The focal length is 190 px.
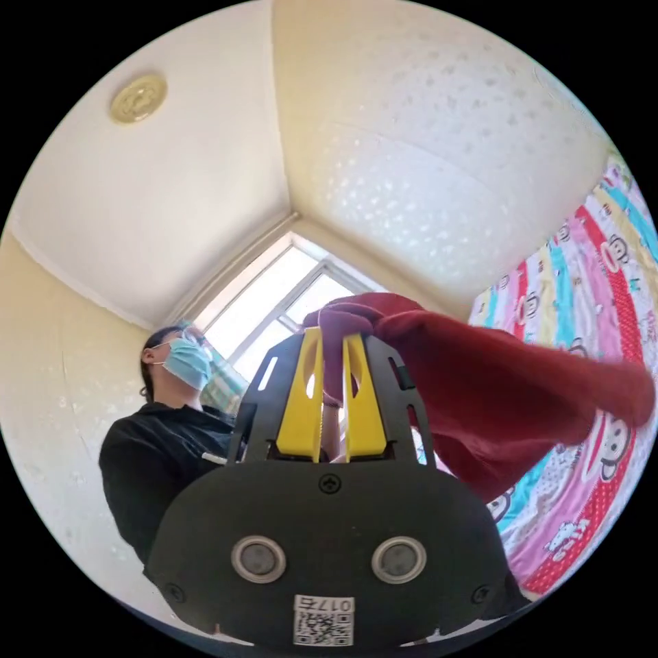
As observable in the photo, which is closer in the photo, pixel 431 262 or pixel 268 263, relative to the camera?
pixel 431 262

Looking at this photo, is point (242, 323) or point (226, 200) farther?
point (242, 323)

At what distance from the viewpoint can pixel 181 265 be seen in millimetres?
1717

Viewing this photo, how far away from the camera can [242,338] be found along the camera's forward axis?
2196 millimetres

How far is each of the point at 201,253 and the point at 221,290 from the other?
51.5 cm

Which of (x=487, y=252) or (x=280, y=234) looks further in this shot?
(x=280, y=234)

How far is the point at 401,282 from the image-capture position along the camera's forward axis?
76.86 inches

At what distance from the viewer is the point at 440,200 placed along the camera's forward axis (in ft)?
3.355

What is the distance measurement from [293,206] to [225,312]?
5.670ft

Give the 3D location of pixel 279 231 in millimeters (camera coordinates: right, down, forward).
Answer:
(-676, -1428, 2349)

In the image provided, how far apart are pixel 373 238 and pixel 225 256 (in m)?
1.859

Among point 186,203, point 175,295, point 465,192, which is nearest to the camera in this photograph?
point 465,192

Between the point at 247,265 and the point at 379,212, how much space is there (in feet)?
5.420

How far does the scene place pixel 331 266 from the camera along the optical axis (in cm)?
231.7

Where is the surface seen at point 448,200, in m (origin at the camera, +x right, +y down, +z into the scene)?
(0.838, -0.941, 0.976)

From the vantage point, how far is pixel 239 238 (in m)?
2.154

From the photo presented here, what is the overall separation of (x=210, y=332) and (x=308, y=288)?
4.656ft

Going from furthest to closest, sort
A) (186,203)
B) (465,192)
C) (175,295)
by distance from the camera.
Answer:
(175,295), (186,203), (465,192)

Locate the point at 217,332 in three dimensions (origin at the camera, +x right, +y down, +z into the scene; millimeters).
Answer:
(-1451, -48, 2258)

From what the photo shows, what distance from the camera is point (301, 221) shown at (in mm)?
2379

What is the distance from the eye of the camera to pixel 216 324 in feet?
7.520

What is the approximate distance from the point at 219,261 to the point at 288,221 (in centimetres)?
108.5

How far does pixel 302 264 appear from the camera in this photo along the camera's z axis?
245.7cm
